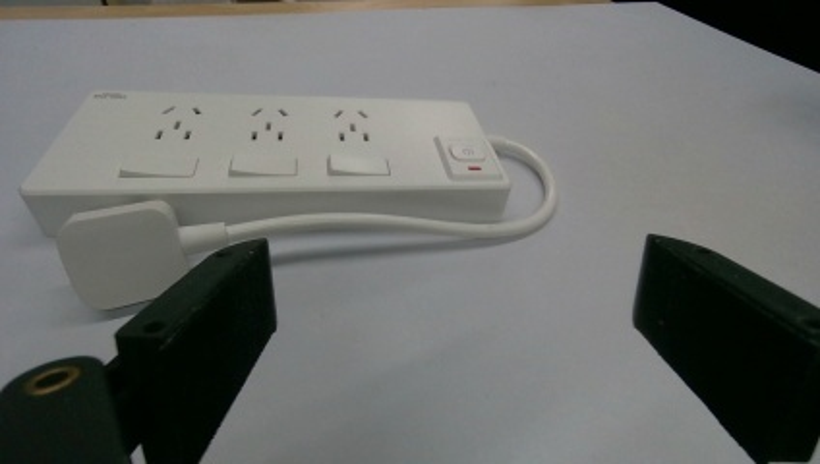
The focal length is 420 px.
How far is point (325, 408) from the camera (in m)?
0.15
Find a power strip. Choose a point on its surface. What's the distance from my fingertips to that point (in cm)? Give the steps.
Where the fingertips would meet: pixel (446, 260), depth ≈ 11.4 cm
Power strip: pixel (240, 157), depth ≈ 19.5 cm
Ahead = object depth - fingertip depth = 19.5 - 11.4 = 8.1 cm
Right of the fingertips ≈ -8.9 cm
Down from the fingertips ≈ -4.2 cm
Straight-line distance = √(ahead² + right² + down²) = √(8.1² + (-8.9)² + (-4.2)²) = 12.7 cm
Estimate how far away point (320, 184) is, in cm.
19.2
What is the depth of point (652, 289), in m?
0.09
